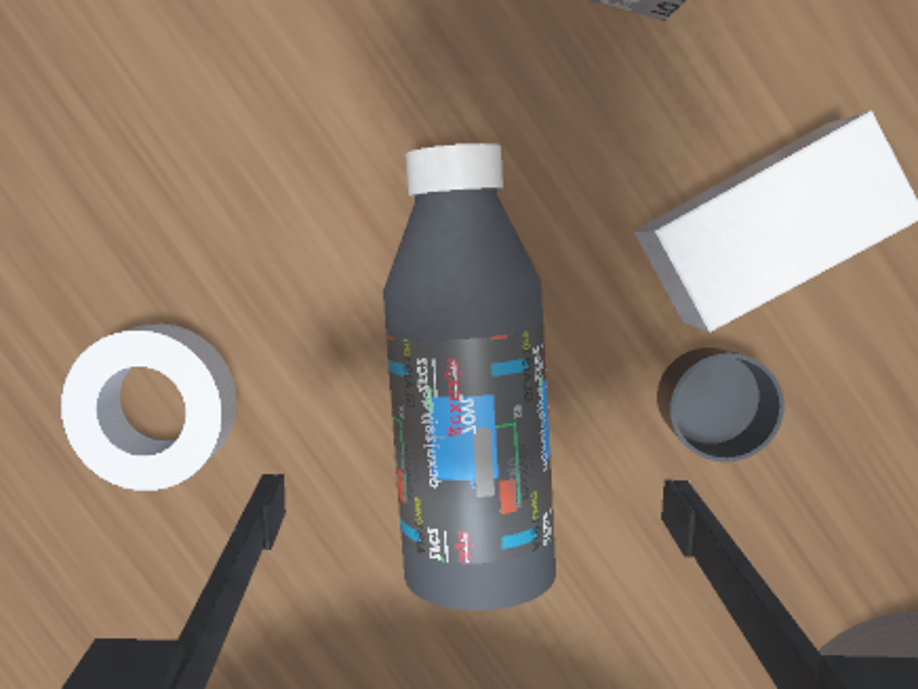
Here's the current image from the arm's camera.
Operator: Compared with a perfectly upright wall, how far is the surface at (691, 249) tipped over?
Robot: 90 deg
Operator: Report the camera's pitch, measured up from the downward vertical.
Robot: 9 deg
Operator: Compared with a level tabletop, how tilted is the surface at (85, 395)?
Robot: 1 deg
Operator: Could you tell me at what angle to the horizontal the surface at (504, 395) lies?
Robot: 24 deg
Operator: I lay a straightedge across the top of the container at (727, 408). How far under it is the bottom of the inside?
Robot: 1.4 cm
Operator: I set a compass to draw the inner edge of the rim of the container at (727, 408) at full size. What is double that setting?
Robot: 3.4 cm
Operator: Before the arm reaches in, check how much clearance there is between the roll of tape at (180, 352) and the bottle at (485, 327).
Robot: 6.0 cm
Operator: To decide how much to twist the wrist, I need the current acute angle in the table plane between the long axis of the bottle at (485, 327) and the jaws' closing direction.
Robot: 86 deg
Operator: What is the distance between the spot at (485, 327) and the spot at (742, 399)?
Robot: 10.7 cm
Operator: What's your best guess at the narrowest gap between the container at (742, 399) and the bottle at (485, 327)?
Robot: 4.1 cm
